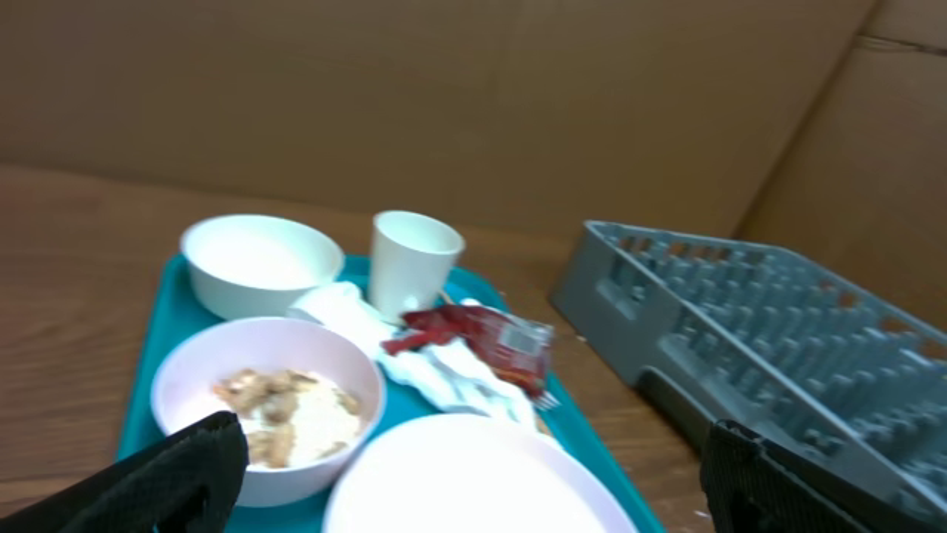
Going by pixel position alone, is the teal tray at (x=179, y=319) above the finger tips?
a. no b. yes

b.

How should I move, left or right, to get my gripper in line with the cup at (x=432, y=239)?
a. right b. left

b.

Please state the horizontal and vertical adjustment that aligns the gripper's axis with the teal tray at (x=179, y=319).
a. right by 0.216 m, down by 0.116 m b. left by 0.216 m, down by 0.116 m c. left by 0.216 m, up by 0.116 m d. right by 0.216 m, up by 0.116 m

b.

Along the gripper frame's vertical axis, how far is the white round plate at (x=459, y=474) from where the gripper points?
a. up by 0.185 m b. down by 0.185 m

b.

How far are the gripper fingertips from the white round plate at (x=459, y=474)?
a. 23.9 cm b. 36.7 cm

a.

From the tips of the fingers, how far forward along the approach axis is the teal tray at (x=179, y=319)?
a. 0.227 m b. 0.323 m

a.

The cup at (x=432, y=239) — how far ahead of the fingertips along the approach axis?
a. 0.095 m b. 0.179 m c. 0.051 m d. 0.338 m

d.

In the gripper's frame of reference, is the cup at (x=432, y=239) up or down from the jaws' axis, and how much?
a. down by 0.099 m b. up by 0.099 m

a.

